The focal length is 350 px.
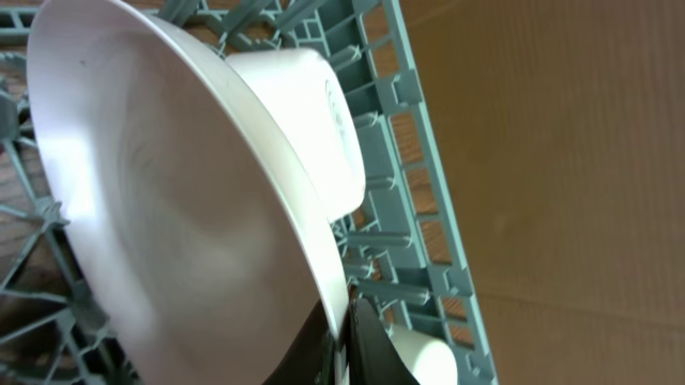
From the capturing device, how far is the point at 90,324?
191 millimetres

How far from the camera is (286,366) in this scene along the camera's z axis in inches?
2.37

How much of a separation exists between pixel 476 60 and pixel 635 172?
0.624 feet

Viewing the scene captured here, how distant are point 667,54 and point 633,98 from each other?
39 millimetres

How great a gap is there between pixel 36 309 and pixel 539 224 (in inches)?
17.53

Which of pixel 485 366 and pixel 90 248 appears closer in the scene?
pixel 90 248

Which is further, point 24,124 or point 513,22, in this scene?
point 513,22

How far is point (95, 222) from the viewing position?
0.574 feet

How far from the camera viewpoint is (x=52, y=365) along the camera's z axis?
18.4cm

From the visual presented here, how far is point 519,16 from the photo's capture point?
0.35 metres

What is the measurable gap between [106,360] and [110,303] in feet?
0.16

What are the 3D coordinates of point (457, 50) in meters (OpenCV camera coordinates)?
(0.136, -0.162, 0.399)

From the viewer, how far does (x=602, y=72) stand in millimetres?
317

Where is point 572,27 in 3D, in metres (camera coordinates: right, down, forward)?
(0.218, -0.154, 0.323)

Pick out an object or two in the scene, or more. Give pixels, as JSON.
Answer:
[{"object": "white cup", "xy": [320, 107]}, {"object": "white plate", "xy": [161, 214]}, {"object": "grey dish rack", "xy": [401, 160]}]

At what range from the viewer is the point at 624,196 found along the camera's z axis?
0.33 metres

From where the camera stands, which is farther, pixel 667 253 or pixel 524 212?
pixel 524 212

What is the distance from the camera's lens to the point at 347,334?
0.259 ft
